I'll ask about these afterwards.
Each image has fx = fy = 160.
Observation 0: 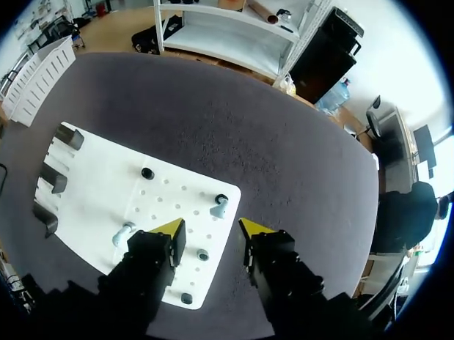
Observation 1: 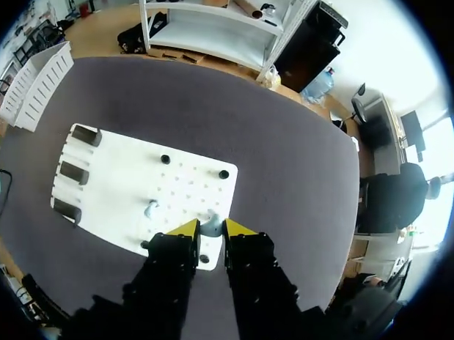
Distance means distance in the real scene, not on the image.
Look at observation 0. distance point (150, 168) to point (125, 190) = 1.5 inches
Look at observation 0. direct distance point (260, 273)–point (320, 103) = 64.9 inches
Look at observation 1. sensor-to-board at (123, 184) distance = 7.0 inches
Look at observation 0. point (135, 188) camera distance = 5.7 inches
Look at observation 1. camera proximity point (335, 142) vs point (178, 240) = point (178, 240)
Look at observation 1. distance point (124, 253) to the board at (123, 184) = 4.0 inches
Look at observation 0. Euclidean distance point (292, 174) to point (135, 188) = 7.6 inches
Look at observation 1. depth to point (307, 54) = 35.7 inches
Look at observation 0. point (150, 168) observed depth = 6.1 inches
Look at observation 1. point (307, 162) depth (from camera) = 10.6 inches
